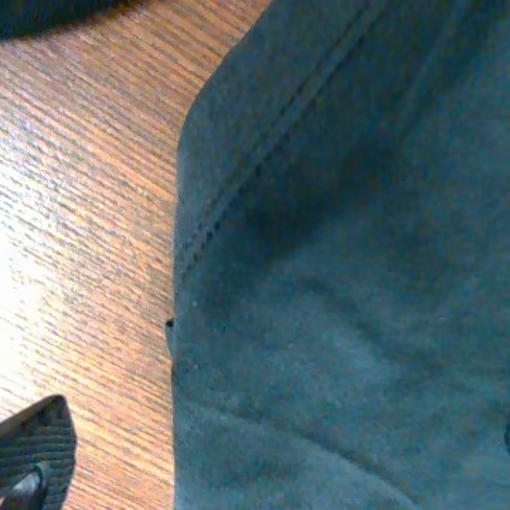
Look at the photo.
jaw tips to the cloth near 461,176 forward along the approach axis (metres)	0.042
required lateral move for the cloth near 461,176	right
